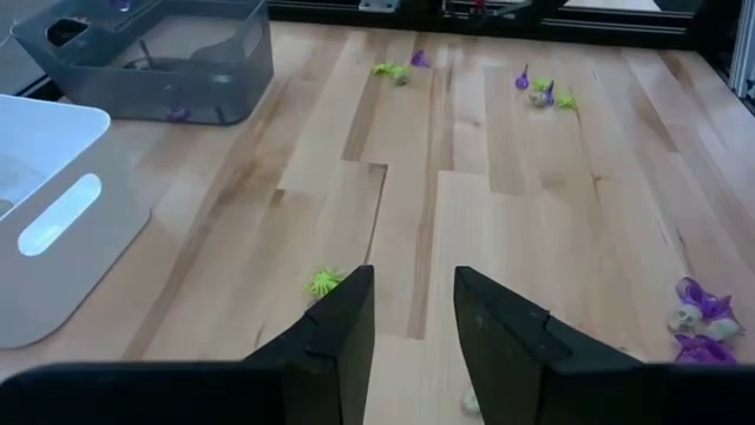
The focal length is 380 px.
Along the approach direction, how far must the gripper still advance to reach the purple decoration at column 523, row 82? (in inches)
14.0 inches
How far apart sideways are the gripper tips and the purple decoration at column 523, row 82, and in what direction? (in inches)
right: 5.8 inches
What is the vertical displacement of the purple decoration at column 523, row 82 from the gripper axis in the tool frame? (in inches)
up: 2.0 inches
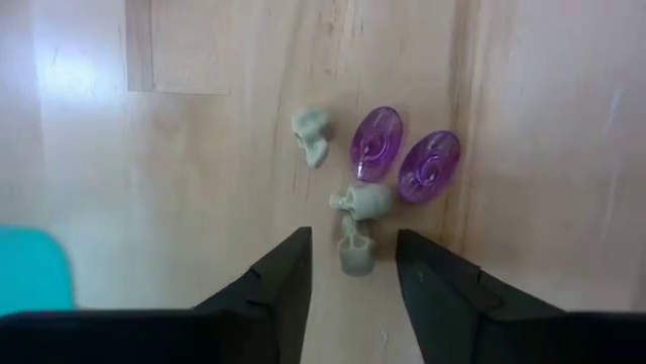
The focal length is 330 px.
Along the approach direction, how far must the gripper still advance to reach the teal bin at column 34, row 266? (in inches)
0.6 inches
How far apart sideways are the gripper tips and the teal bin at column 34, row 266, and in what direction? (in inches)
left: 5.1 inches
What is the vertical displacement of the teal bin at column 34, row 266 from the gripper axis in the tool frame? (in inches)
down: 0.8 inches
